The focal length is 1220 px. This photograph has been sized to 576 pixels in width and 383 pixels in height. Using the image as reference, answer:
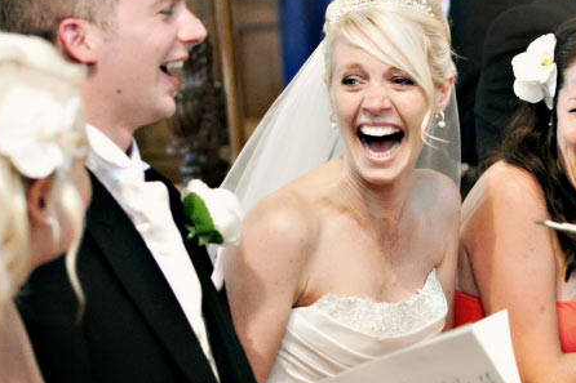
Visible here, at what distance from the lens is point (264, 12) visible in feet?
29.0

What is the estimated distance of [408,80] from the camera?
2.63m

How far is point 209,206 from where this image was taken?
7.09 ft

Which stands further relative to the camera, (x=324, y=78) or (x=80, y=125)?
(x=324, y=78)

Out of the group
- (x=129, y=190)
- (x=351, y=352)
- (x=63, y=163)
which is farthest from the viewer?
(x=351, y=352)

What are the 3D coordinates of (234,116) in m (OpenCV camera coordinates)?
(-0.19, -0.27, 4.40)

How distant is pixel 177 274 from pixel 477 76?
1688 mm

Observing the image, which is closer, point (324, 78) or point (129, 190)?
point (129, 190)

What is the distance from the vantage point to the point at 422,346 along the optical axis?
180 centimetres

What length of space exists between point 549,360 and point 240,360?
2.48 feet

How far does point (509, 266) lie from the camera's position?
265cm

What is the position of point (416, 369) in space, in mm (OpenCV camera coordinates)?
(194, 268, 1842)

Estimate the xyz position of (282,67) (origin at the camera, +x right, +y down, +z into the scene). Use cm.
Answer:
(-4, -90, 882)

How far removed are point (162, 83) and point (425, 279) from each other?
826 mm

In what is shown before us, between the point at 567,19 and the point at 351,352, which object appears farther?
the point at 567,19

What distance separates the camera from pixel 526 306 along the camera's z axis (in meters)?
2.62

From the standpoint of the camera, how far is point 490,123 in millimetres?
3260

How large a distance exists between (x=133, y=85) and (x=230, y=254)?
45cm

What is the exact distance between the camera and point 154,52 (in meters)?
2.20

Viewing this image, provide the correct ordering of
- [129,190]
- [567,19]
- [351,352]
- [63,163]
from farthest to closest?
[567,19]
[351,352]
[129,190]
[63,163]

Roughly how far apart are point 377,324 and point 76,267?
79 centimetres

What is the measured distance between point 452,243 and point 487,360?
0.96m

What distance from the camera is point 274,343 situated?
8.22ft
